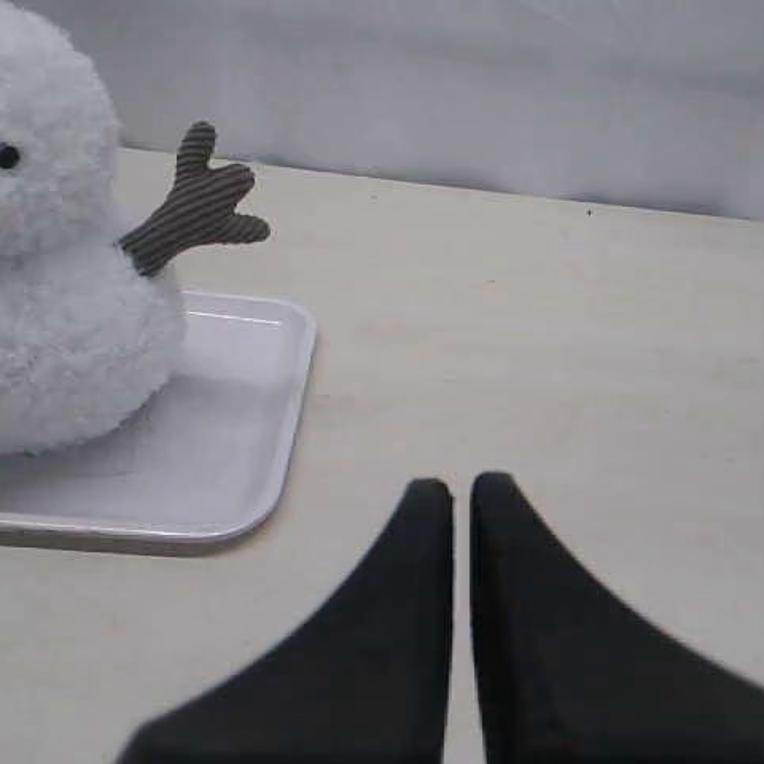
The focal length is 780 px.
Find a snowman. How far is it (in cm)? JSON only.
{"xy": [54, 314], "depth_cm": 31.7}
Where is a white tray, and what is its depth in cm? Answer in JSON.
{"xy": [188, 476], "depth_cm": 37.6}
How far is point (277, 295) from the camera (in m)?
0.519
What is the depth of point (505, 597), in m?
0.081
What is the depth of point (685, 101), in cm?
66.0
